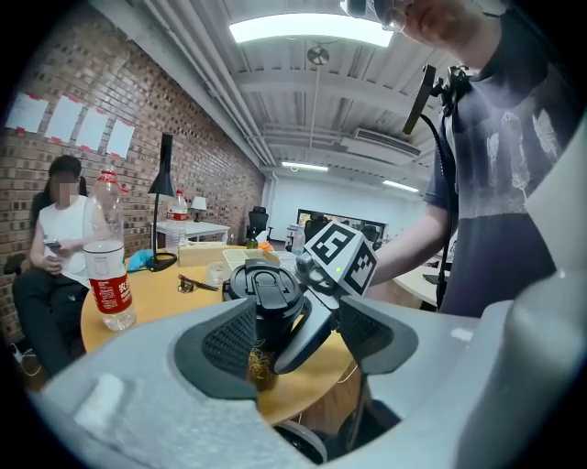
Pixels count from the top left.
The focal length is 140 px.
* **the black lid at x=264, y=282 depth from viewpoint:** 0.13 metres
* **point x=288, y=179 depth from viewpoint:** 4.80 metres
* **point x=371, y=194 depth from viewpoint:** 4.49 metres
